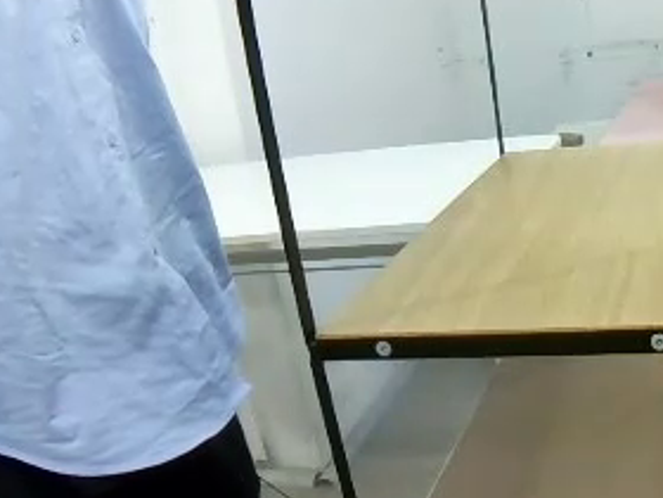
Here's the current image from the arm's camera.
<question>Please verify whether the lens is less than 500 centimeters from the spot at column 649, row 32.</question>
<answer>Yep</answer>
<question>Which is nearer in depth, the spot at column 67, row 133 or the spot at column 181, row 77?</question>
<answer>The spot at column 67, row 133</answer>
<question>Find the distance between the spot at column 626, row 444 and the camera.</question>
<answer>Roughly 54 centimeters</answer>
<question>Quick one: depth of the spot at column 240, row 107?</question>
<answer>Roughly 206 centimeters</answer>
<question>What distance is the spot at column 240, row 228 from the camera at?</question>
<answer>Roughly 140 centimeters</answer>
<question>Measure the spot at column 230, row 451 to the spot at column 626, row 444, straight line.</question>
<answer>Roughly 41 centimeters</answer>
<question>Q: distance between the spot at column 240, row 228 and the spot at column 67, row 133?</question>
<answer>Roughly 78 centimeters</answer>
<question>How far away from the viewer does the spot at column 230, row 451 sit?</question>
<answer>Roughly 81 centimeters</answer>
